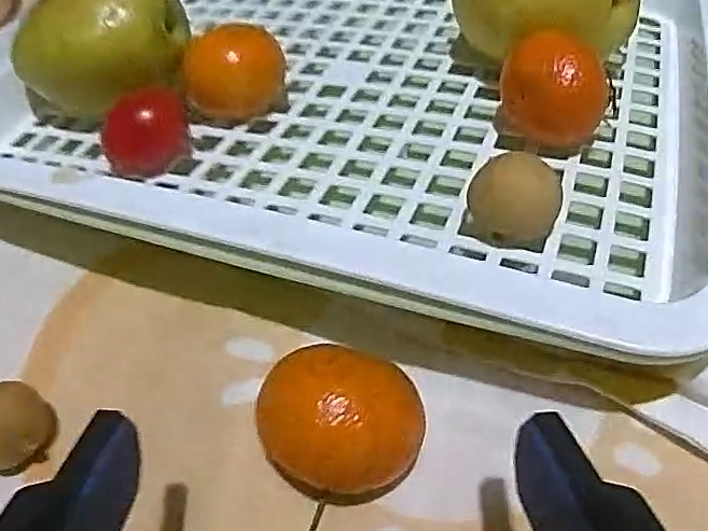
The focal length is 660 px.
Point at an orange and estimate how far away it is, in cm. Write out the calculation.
Pixel: (339, 421)
Edges: (257, 396), (419, 449)
Apparent size = √((419 - 257)² + (449 - 396)²) = 170 px
Physical size ≈ 3.9 cm
Depth = focal length · physical size / apparent size = 660 · 3.9 / 170 = 15.1 cm
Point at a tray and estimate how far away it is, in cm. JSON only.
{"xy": [339, 193], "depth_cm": 22.1}
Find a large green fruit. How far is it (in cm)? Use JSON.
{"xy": [107, 32], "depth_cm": 23.6}
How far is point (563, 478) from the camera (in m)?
0.093
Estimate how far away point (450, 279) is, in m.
0.150
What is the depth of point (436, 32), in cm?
29.6
